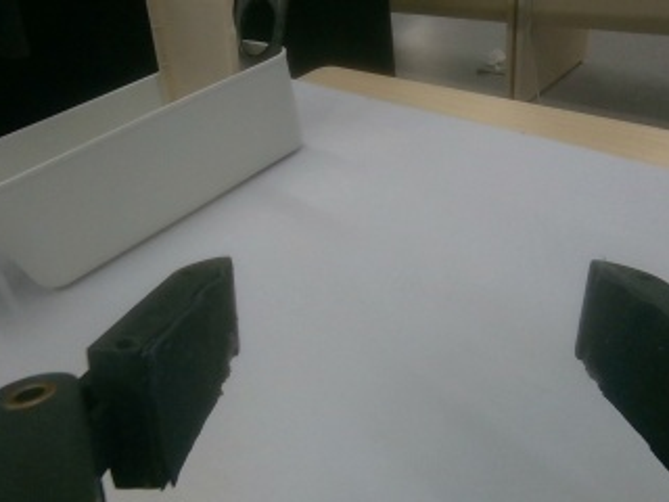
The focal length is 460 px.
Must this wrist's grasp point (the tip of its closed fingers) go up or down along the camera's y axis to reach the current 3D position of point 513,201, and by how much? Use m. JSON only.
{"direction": "up", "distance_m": 0.044}

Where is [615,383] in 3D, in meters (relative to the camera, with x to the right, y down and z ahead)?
(0.053, 0.025, 0.081)

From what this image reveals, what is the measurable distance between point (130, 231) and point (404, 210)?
0.725 feet

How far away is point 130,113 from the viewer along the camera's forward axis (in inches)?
17.26

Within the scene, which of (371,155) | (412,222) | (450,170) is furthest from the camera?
(371,155)

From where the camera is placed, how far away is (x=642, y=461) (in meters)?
0.19

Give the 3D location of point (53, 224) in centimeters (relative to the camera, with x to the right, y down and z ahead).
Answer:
(-20.1, -1.9, 33.8)

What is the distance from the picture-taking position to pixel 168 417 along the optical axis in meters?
0.07

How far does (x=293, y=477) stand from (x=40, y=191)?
0.26 m

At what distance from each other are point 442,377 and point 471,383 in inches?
0.61

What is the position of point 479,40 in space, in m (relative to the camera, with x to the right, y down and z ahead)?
(0.824, -1.190, 2.512)

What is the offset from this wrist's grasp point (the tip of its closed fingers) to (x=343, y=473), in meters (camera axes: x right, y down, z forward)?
(-0.012, 0.098, 0.101)

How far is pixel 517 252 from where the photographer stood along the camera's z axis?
0.29 meters

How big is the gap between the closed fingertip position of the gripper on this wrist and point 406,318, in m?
0.17

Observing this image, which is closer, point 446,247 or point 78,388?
point 78,388

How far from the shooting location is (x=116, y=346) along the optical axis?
0.07m

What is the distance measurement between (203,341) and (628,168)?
363 mm

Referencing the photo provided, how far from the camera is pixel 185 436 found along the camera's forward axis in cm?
7.6

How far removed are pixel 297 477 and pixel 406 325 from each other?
10.2cm

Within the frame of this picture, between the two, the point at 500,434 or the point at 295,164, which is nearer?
the point at 500,434

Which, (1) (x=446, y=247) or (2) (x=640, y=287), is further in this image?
(1) (x=446, y=247)

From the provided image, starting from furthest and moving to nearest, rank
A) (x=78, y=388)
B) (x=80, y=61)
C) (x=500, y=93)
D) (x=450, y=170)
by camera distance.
1. (x=500, y=93)
2. (x=80, y=61)
3. (x=450, y=170)
4. (x=78, y=388)

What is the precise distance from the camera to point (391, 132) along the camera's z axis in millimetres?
453

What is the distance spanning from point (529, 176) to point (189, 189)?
0.929 ft

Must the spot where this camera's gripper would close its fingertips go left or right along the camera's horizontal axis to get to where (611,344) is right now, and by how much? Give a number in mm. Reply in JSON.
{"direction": "right", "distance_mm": 36}

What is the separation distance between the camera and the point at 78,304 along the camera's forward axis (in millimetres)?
349

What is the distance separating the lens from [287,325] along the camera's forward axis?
29.0 cm
